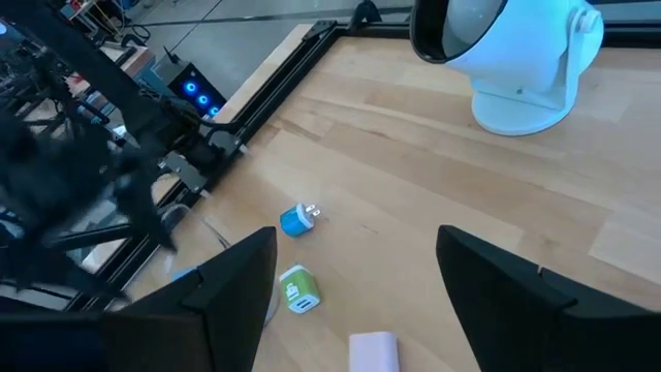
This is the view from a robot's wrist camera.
* **measured depth of pixel column 500, row 342 (millimetres):** 75
* **pixel column 471, row 255 depth (millimetres):** 85
* **estimated depth of pixel column 563, row 292 (millimetres):** 63
* **extra depth of pixel column 184, row 127 over pixel column 526, row 144 (millimetres):** 191
* **depth at pixel column 546, row 29 (millimetres):** 262
* **pixel column 526, row 191 camera range (millimetres):** 329
